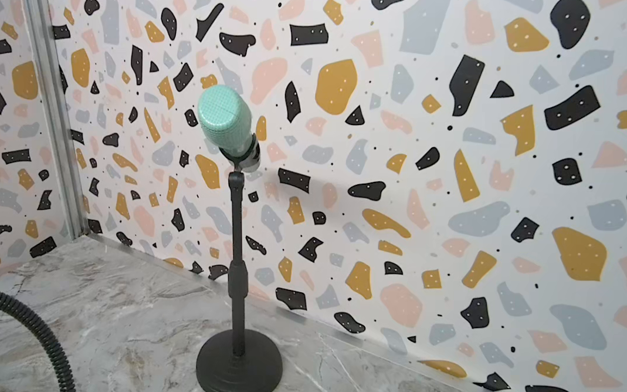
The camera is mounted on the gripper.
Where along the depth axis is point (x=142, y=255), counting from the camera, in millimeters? about 757 mm
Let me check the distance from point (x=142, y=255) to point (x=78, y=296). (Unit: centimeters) about 16.2 cm
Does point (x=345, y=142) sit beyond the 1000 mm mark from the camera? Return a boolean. false
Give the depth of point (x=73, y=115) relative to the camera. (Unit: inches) about 29.2 in
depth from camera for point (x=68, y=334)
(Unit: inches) about 20.8 in
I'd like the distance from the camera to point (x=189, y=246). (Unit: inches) about 28.4 in
